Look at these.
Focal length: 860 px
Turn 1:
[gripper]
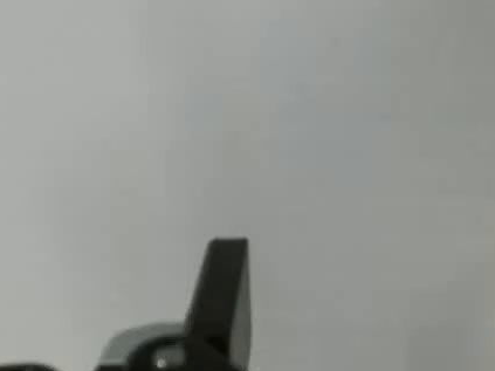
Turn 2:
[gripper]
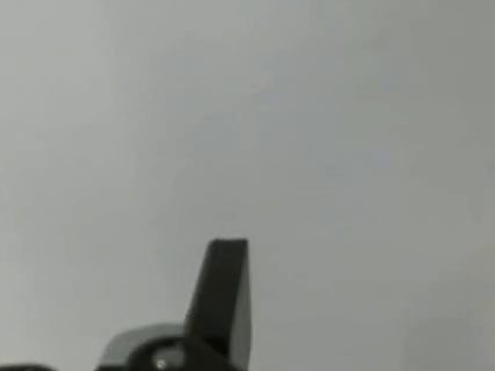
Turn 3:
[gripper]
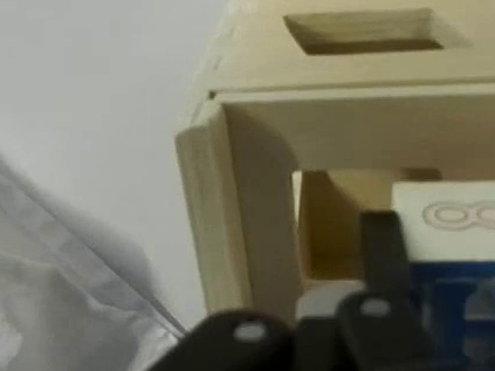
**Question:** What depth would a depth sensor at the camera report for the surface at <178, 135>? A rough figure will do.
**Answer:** Around 19 centimetres

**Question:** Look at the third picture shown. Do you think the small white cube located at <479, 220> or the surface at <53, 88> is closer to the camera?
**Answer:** The small white cube located at <479, 220>

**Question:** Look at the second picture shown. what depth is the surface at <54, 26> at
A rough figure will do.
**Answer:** Around 27 centimetres

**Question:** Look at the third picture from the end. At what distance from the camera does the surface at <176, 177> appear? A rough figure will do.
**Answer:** Around 31 centimetres

